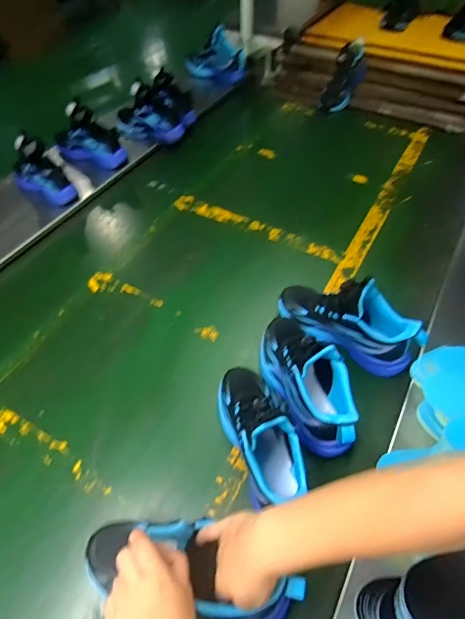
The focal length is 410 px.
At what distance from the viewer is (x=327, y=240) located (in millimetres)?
1048

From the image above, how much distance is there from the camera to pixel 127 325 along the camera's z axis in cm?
73.0

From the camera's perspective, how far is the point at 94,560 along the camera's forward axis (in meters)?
0.463

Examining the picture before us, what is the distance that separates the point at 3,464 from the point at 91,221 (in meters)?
0.530

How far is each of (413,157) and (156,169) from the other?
69.1cm

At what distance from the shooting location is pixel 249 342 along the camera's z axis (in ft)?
2.311

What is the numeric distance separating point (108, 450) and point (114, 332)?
211mm

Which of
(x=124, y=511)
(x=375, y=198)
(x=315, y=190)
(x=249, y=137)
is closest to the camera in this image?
(x=124, y=511)

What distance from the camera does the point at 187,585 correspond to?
380 millimetres

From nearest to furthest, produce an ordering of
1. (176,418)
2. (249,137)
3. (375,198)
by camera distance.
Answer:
(176,418), (375,198), (249,137)

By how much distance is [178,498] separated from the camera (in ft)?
1.812

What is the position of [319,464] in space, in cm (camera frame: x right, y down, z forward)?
(12.6, 22.5, 58.9)

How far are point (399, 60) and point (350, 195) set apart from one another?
849mm

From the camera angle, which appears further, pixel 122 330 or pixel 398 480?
pixel 122 330

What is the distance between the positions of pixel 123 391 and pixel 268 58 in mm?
1330

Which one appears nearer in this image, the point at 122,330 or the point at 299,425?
the point at 299,425

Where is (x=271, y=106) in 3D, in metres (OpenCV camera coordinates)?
(0.132, -0.695, 1.392)

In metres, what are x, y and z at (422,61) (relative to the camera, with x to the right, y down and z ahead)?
(0.667, -0.873, 1.431)

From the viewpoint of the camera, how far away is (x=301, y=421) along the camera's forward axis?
0.569m

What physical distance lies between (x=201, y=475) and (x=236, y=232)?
0.519 metres

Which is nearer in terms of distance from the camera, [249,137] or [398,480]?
[398,480]

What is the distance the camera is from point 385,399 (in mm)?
627

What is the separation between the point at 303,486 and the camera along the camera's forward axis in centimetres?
47.7
